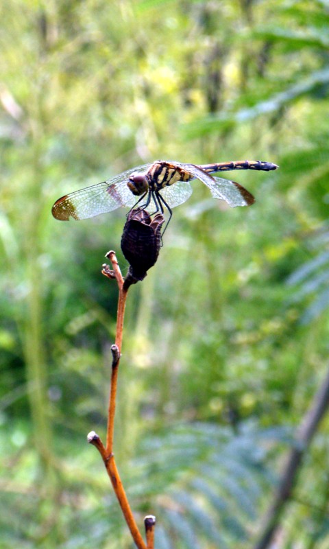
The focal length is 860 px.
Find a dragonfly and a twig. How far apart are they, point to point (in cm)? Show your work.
Dragonfly: at (156, 189), depth ≈ 19.3 cm
Twig: at (118, 347), depth ≈ 15.3 cm
Gap across the image ≈ 3.3 cm
Depth gap = 19.3 - 15.3 = 4.0 cm
Straight-line distance = √(gap across the image² + depth gap²) = √(3.3² + 4.0²) = 5.2 cm
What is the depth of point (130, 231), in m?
0.168
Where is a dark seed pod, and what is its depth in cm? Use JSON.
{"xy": [141, 242], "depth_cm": 16.7}
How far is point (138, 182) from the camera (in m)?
0.179
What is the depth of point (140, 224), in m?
0.169
